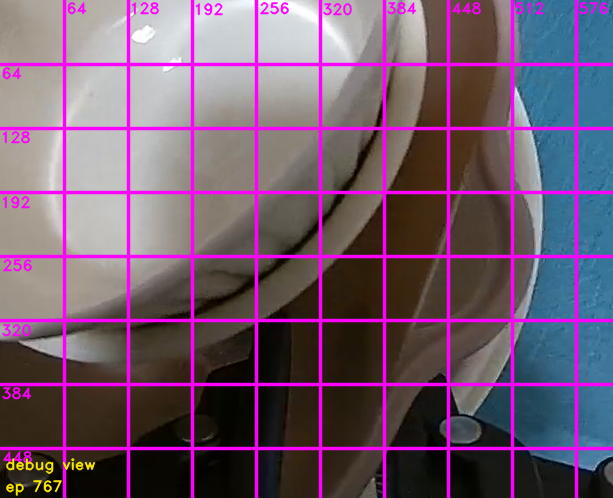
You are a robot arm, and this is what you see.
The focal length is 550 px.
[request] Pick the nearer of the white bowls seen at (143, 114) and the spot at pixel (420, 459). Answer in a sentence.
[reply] Out of the white bowls seen at (143, 114) and the spot at pixel (420, 459), closest to the camera is the spot at pixel (420, 459).
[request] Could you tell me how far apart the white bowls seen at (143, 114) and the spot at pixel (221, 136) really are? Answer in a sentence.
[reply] The direct distance between the white bowls seen at (143, 114) and the spot at pixel (221, 136) works out to 1.0 inches.
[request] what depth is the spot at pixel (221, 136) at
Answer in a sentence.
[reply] Measured from the camera, the spot at pixel (221, 136) is 4.8 inches away.
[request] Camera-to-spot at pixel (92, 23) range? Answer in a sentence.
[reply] Looking through the camera, the spot at pixel (92, 23) is about 5.2 inches away.
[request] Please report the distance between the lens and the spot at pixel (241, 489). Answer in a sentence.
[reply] Seen from the camera, the spot at pixel (241, 489) lies at a depth of 2.8 inches.
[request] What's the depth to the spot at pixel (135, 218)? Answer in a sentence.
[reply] The spot at pixel (135, 218) appears at a camera distance of 4.9 inches.
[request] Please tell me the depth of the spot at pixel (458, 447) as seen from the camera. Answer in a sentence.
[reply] The distance from the camera to the spot at pixel (458, 447) is 2.9 inches.
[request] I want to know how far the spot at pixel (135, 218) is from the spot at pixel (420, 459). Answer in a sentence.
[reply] As the crow flies, the spot at pixel (135, 218) to the spot at pixel (420, 459) is 3.3 inches.
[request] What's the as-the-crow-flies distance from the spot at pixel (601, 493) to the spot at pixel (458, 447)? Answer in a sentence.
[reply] A string stretched from the spot at pixel (601, 493) to the spot at pixel (458, 447) would measure 0.9 inches.
